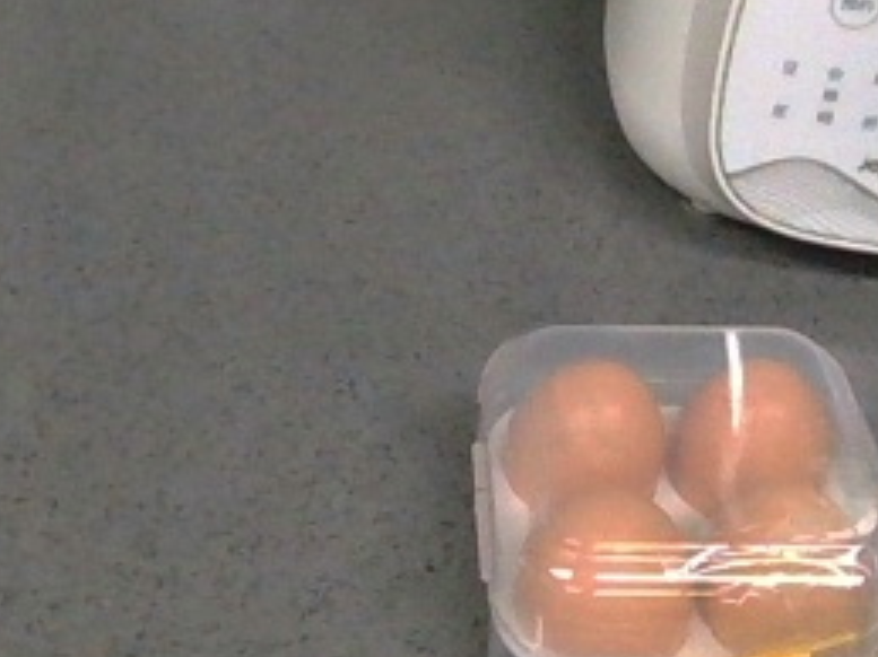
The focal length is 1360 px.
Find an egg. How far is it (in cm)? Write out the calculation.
Pixel: (601, 590)
Opposite edges: (520, 575), (683, 575)
Size in pixels = 683 - 520 = 163 px
True size ~ 3.7 cm
Depth = focal length * true size / size in pixels = 1360 * 3.7 / 163 = 30.9 cm
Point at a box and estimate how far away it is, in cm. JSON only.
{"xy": [693, 516], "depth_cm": 34.2}
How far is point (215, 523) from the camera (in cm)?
38.3
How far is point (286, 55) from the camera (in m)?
0.654
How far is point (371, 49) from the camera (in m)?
0.667
